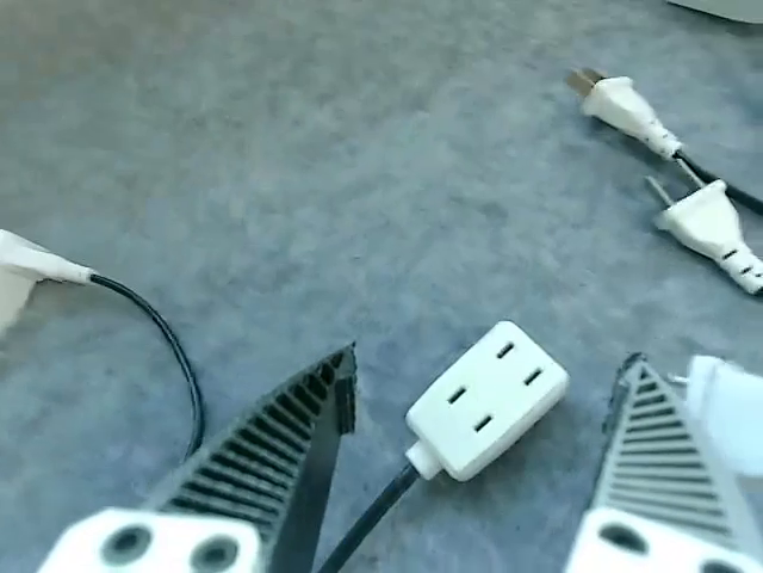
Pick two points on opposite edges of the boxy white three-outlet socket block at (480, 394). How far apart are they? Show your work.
Actual span ≈ 2.9 cm
Edge pixels: (452, 364), (519, 436)
Span in pixels = √((519 - 452)² + (436 - 364)²) = 98 px
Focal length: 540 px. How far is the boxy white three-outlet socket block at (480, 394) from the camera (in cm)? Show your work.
Distance = focal length · actual span / span in pixels = 540 · 2.9 / 98 = 16.0 cm
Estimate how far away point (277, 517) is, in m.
0.085
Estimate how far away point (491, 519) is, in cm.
16.8
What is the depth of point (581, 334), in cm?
17.8
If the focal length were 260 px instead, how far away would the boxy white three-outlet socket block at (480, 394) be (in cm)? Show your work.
Distance = focal length · actual span / span in pixels = 260 · 2.9 / 98 = 7.7 cm
